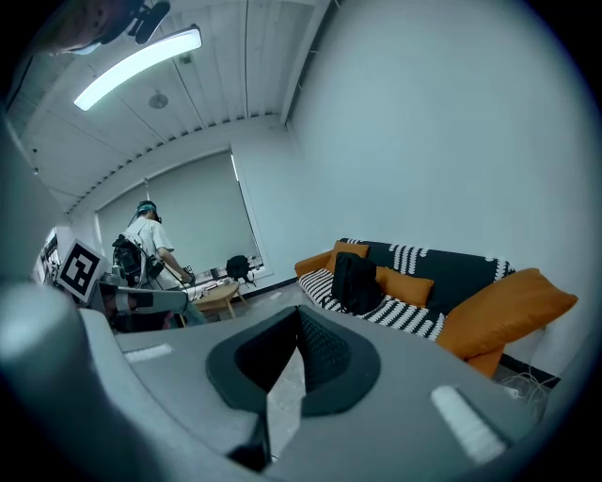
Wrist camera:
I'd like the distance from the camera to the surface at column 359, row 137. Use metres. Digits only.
1.04
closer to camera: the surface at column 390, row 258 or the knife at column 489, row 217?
not found
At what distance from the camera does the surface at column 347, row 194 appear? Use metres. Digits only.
1.45
